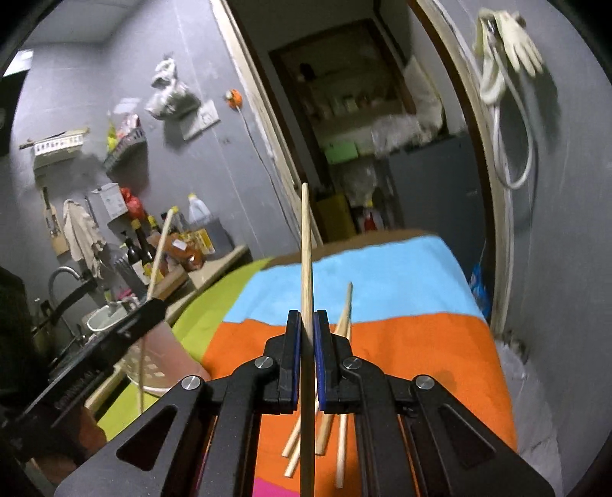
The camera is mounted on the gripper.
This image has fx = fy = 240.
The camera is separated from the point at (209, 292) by 51.2 centimetres.
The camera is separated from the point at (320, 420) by 16.1 centimetres.
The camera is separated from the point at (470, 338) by 16.9 centimetres.
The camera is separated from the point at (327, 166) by 185.2 centimetres.
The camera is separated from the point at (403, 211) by 101.0 centimetres.
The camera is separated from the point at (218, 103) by 65.0 centimetres.
